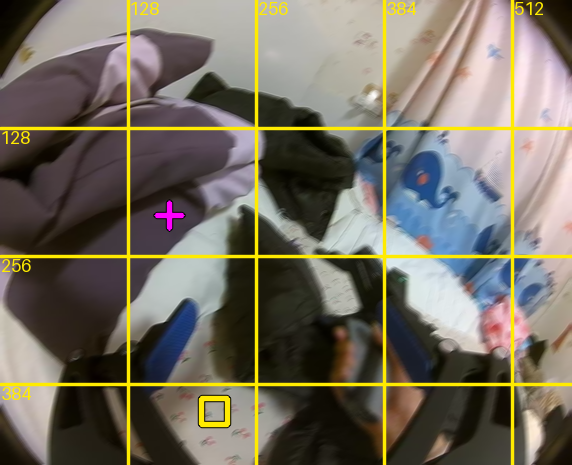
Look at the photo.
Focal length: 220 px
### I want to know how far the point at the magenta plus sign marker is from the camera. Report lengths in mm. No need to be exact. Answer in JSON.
{"estimate_mm": 146}

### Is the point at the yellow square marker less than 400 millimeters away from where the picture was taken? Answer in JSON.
{"estimate": true}

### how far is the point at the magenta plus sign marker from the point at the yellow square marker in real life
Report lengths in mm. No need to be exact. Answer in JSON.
{"estimate_mm": 207}

